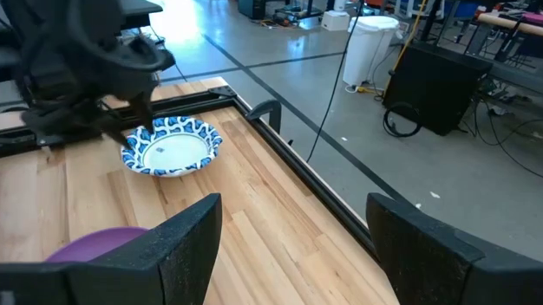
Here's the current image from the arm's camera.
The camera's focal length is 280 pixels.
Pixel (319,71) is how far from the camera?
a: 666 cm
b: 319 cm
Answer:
b
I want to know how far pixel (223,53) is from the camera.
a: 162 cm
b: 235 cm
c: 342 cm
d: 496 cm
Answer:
c
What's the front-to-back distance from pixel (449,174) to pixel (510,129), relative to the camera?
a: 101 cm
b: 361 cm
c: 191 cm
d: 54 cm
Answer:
d
